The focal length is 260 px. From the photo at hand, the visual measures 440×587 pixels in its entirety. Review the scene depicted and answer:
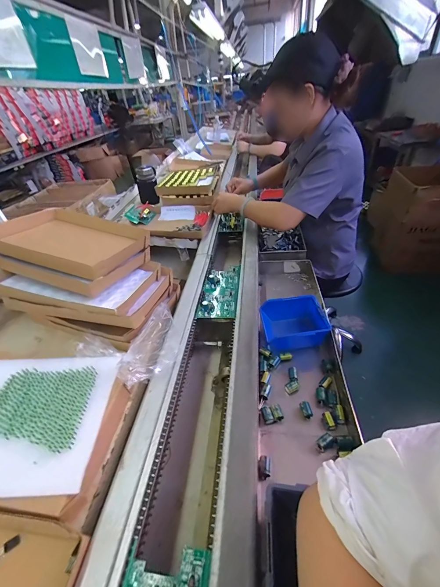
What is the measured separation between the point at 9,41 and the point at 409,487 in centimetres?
164.2

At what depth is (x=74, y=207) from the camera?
1.475 meters

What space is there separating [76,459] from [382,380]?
143.0 cm

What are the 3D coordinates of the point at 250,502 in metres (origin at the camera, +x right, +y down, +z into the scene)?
(0.039, 0.270, 0.335)

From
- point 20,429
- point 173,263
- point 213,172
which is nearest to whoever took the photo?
point 20,429

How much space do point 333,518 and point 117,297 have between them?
1.694ft

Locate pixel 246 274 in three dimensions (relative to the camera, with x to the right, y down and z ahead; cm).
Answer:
(7.5, -5.3, 73.9)

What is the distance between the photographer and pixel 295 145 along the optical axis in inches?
36.97

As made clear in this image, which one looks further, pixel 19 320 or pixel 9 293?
pixel 19 320

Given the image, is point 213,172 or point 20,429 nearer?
point 20,429

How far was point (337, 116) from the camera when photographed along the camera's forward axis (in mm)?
811

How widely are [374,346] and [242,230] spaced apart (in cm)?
108.6

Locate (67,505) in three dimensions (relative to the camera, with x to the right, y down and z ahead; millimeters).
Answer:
(-201, 278, 341)

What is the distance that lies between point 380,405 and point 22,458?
139.9 cm

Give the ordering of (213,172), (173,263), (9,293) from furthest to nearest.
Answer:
(213,172), (173,263), (9,293)

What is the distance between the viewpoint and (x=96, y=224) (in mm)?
738

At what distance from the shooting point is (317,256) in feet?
3.271

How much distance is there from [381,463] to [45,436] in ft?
1.453

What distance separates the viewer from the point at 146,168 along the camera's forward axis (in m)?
1.195

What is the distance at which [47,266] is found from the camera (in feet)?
1.792

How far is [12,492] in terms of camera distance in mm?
337

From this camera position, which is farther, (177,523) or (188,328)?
(188,328)

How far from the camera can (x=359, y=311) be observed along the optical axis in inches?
64.54
